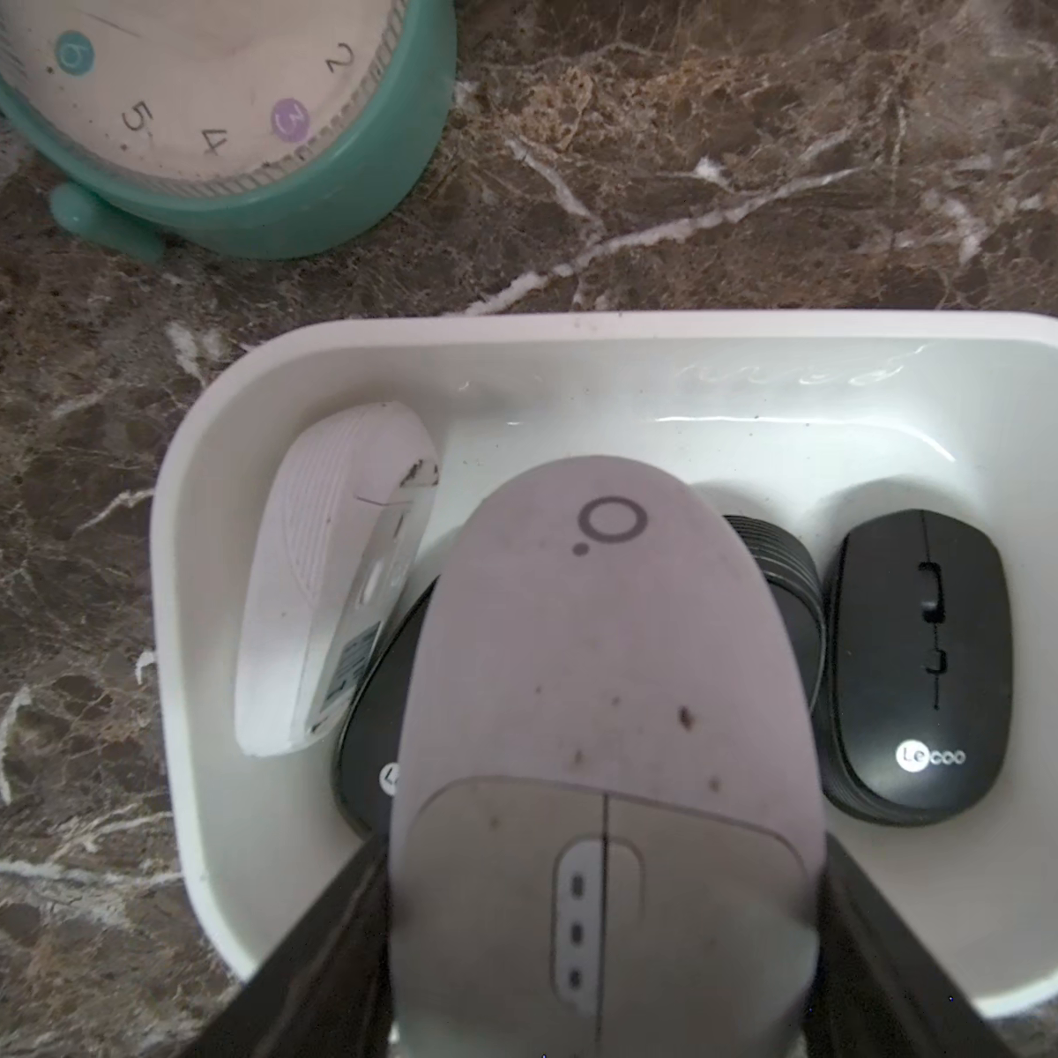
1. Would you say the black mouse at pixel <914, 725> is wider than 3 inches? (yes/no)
No
